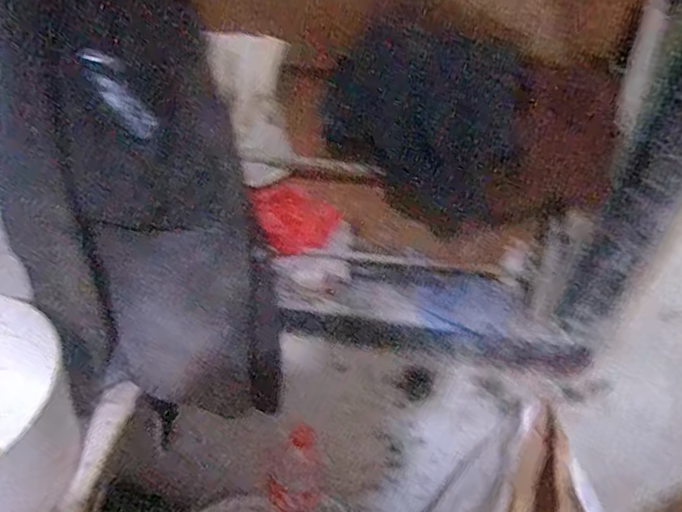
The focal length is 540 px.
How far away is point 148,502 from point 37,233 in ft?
1.503

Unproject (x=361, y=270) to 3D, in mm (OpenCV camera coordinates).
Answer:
(29, 22, 795)

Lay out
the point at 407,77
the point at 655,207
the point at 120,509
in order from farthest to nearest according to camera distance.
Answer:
the point at 120,509
the point at 407,77
the point at 655,207

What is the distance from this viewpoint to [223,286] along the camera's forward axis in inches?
29.41

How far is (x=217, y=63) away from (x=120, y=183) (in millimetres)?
181

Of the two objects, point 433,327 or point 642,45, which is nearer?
point 642,45

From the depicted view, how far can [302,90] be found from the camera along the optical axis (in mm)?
680

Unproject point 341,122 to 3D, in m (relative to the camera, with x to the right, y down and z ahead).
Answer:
(0.001, -0.177, 0.726)

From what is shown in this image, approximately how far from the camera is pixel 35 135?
21.85 inches

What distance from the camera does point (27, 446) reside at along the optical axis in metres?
0.614

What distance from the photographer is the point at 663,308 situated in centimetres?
71.3

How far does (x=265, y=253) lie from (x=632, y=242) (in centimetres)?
46.6

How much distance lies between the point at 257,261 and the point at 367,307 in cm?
16.8

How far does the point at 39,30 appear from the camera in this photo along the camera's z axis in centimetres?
51.6

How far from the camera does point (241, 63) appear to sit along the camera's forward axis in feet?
1.980

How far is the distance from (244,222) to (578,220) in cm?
42.9

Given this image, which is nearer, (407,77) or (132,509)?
(407,77)

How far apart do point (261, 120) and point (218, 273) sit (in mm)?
215

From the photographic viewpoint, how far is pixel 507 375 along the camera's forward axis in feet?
2.561

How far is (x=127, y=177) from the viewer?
2.092 feet

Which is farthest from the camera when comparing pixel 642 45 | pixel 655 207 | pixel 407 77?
pixel 407 77

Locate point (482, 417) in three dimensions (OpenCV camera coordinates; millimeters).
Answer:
(217, 250, 849)
